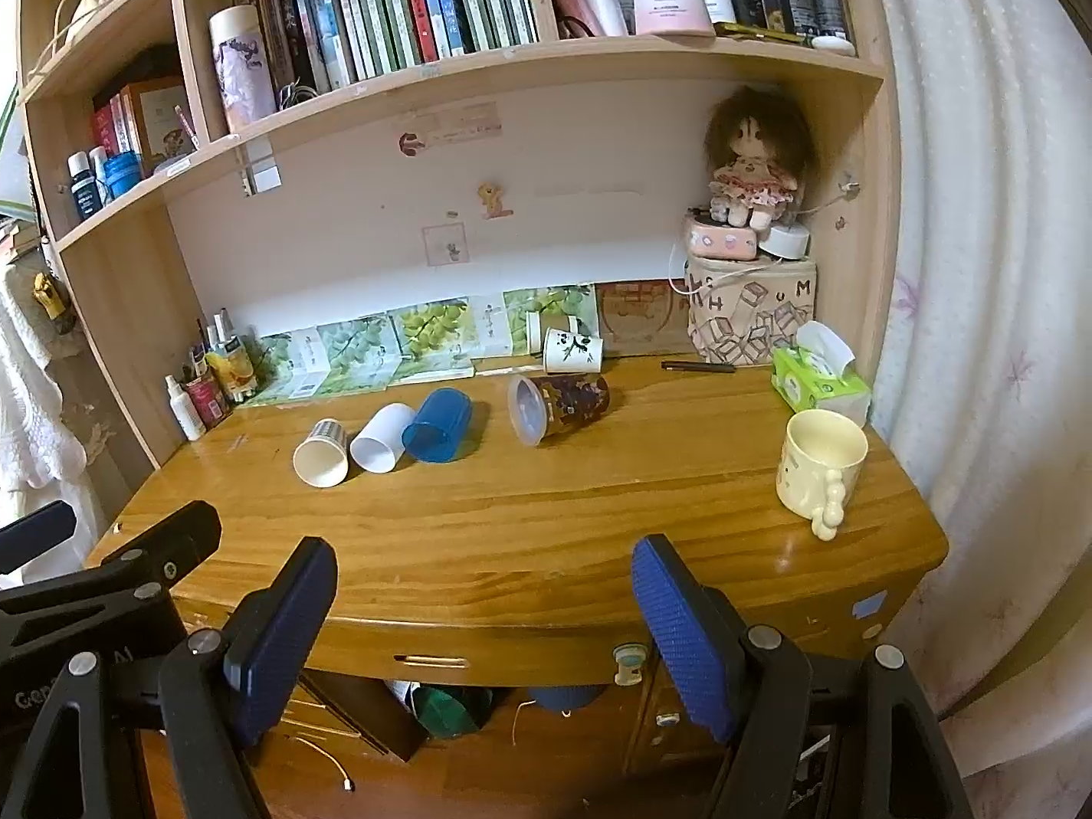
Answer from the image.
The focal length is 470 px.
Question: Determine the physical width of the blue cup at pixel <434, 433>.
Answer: I'd estimate 6.5 cm.

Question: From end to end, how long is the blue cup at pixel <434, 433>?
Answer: close to 10.3 cm

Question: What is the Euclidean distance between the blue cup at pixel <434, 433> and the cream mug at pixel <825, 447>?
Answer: 45.3 cm

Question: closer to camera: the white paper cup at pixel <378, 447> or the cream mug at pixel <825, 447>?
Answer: the cream mug

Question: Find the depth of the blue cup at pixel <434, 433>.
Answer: Depth: 57.6 cm.

